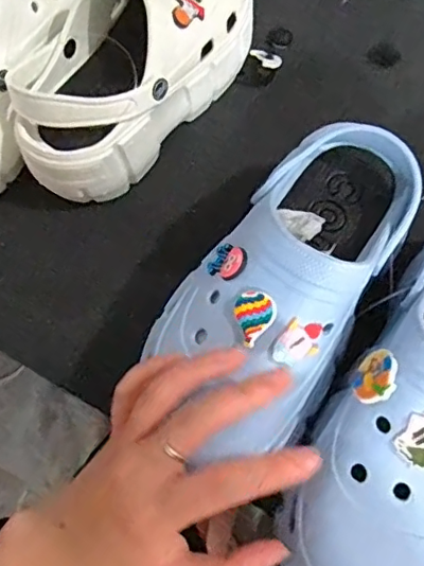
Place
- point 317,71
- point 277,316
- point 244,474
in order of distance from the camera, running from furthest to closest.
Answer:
point 317,71 > point 277,316 > point 244,474

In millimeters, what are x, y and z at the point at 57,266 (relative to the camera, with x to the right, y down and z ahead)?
(-117, -14, 451)

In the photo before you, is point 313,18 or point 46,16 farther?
point 313,18

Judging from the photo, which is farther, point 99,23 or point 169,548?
point 99,23

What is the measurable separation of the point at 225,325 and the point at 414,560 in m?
0.143

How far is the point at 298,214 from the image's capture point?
0.361 metres

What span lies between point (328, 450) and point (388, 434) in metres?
0.032

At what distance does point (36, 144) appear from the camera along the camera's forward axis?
1.340 feet

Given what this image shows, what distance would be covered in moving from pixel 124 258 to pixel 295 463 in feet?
0.711

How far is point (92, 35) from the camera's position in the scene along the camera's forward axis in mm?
443

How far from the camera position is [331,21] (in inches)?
20.29

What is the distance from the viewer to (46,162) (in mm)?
412

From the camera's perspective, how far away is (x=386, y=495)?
0.304 m

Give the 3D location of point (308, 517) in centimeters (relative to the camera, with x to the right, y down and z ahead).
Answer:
(4.8, 11.5, 31.0)

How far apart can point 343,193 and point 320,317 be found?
0.374 ft

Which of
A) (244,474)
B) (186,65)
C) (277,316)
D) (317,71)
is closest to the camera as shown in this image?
(244,474)

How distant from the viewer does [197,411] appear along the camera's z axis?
0.959 feet

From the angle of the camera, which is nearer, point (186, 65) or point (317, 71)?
point (186, 65)

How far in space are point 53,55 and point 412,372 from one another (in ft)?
1.068

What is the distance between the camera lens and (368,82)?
1.631 feet

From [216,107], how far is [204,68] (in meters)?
0.046

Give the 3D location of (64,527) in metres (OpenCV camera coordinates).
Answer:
(-0.075, 0.122, 0.316)

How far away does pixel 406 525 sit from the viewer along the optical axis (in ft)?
0.996
